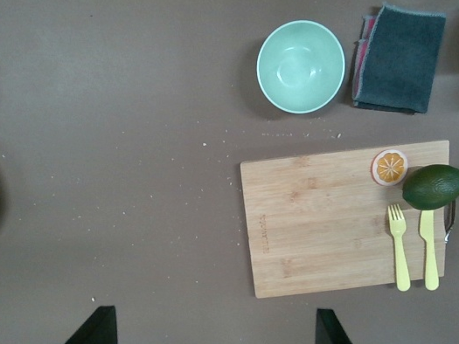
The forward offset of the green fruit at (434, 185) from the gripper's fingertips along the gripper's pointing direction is 32.0 centimeters.
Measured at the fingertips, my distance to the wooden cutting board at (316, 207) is 40.4 centimeters.
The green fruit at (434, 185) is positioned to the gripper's right.
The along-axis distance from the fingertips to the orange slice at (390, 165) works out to 36.9 centimeters.
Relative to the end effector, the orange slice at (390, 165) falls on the right.
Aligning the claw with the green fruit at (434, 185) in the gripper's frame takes 29.0 centimeters right and 3.4 centimeters up.
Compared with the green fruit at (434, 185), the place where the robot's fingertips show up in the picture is lower.
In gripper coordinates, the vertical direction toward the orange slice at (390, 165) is up.
